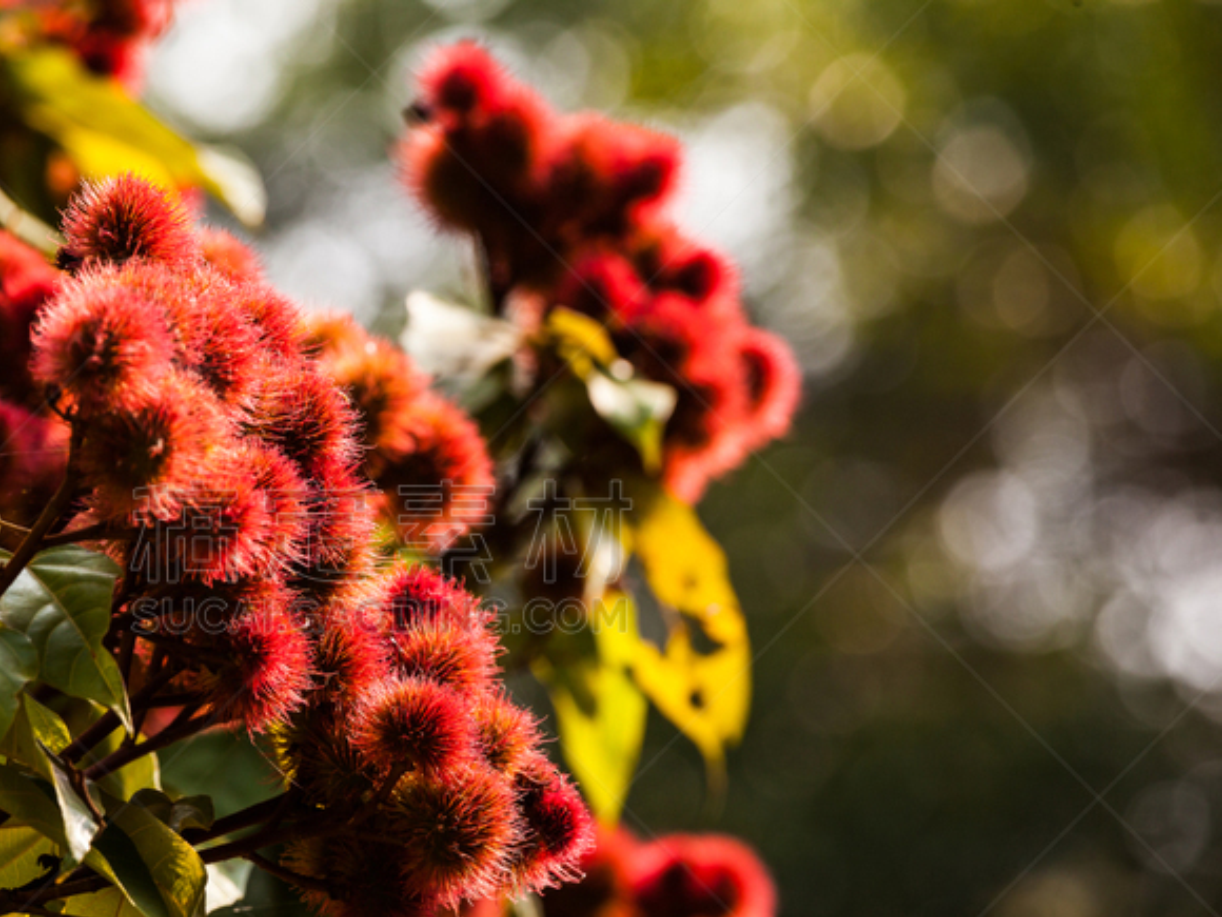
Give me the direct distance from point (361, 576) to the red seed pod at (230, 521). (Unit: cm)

~7.1 centimetres

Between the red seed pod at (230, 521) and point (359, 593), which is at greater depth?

point (359, 593)

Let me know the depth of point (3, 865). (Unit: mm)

~473 millimetres

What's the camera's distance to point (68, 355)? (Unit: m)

~0.394 metres

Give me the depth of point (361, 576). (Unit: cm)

~47.6 centimetres

